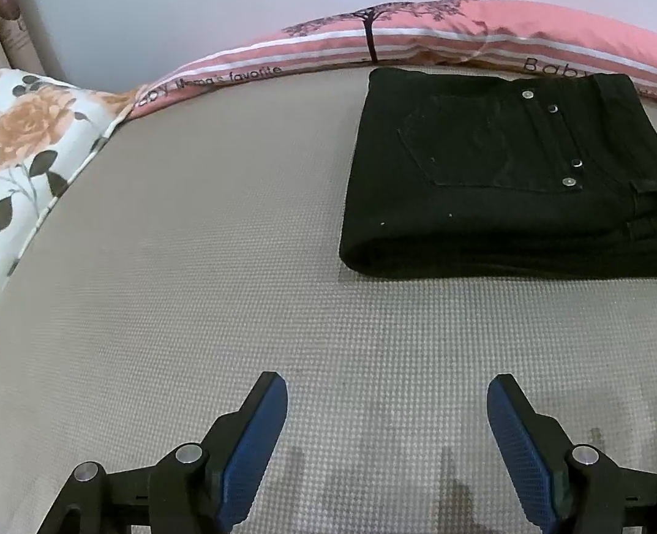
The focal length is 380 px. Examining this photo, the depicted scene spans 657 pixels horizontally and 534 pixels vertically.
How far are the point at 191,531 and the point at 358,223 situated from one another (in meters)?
0.19

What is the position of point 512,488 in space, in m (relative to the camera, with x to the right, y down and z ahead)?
(0.085, 0.107, 0.143)

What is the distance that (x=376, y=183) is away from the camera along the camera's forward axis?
24.2cm

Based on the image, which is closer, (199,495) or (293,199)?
(199,495)

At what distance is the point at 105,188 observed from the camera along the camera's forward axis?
38.5cm

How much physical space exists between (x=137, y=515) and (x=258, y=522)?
0.12 meters

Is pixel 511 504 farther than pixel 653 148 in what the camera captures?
No

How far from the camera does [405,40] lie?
0.37m

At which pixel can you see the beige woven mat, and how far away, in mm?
(260,294), 246 mm

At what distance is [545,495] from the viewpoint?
59 millimetres

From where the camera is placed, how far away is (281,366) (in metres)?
0.21

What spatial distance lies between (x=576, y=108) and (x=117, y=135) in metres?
0.58

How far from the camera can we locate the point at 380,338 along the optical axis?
20.9 centimetres

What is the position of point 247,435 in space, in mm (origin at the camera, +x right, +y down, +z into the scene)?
(-22, 42, 87)

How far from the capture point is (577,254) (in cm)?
20.0

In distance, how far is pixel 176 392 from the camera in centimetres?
21.3

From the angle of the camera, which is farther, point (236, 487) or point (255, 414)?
point (255, 414)

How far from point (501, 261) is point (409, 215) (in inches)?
2.45
